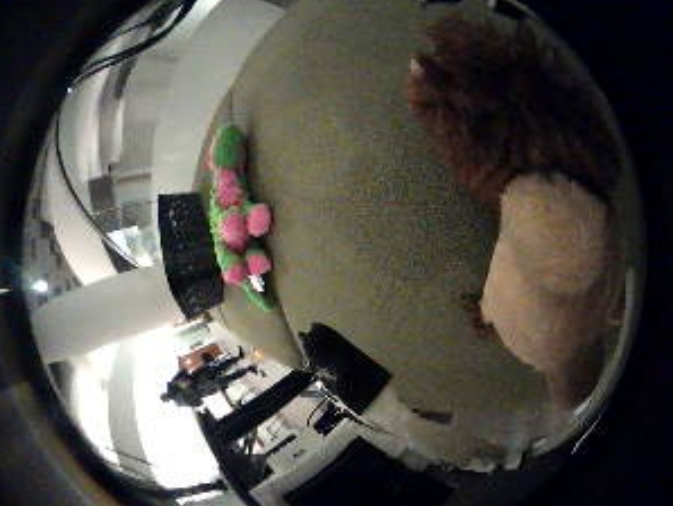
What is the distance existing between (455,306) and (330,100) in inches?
8.39

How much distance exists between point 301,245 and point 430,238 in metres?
0.136

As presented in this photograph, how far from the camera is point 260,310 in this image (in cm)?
32.6

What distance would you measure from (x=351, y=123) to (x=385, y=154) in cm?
4.6

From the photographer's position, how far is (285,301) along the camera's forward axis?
25.0cm

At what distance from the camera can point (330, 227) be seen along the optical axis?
6.46 inches

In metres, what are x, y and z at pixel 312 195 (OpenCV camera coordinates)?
(-0.024, -0.059, 0.169)

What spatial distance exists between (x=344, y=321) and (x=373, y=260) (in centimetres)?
8.4

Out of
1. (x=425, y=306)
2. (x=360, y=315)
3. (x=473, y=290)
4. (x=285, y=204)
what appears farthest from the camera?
(x=285, y=204)

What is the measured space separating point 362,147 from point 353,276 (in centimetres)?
11.5

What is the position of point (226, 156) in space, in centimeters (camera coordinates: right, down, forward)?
(-15.8, -13.9, 19.8)

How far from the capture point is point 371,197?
133mm

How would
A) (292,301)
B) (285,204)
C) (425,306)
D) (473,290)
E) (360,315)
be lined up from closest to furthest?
(473,290)
(425,306)
(360,315)
(285,204)
(292,301)

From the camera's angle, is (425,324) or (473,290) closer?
(473,290)

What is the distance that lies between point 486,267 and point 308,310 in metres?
0.201

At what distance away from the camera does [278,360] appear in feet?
1.227

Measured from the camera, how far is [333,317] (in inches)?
7.64

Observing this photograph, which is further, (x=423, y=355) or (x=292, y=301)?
(x=292, y=301)

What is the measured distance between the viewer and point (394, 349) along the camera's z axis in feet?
0.502

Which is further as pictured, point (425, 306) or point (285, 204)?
point (285, 204)

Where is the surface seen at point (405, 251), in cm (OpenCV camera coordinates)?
(5.3, -0.1, 12.7)

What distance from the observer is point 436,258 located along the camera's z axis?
0.372 feet

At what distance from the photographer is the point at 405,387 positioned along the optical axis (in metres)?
0.157
